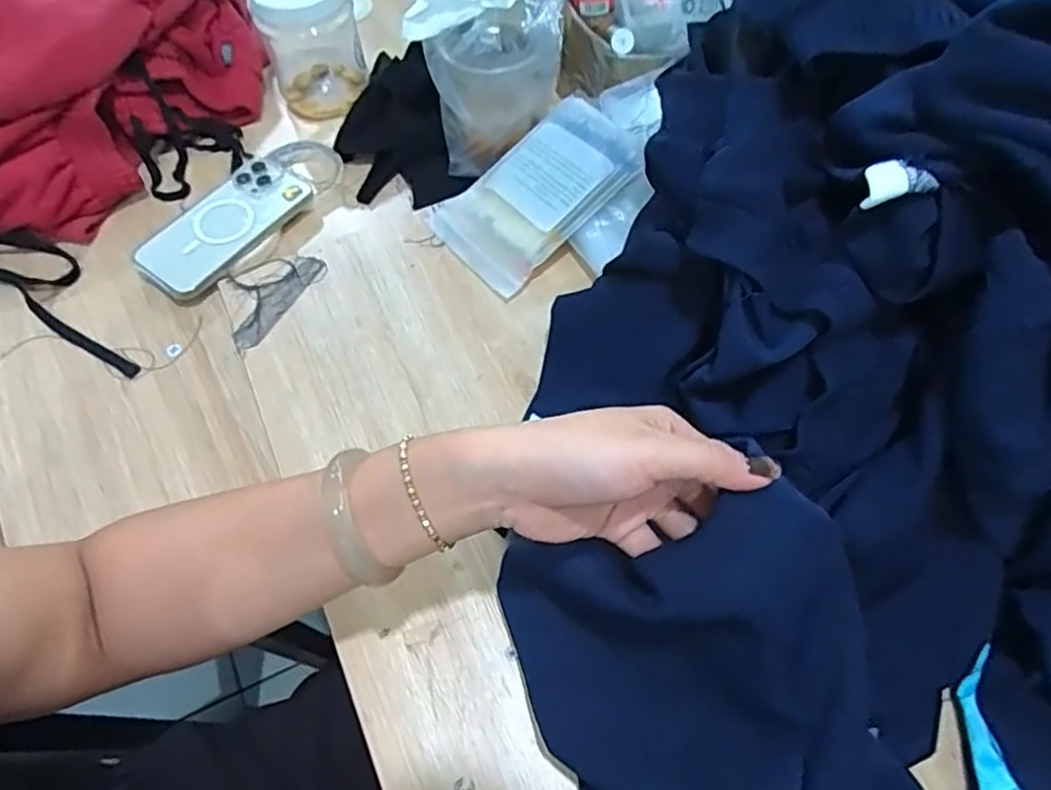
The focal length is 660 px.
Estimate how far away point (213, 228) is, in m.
0.608
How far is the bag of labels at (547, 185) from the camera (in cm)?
56.6
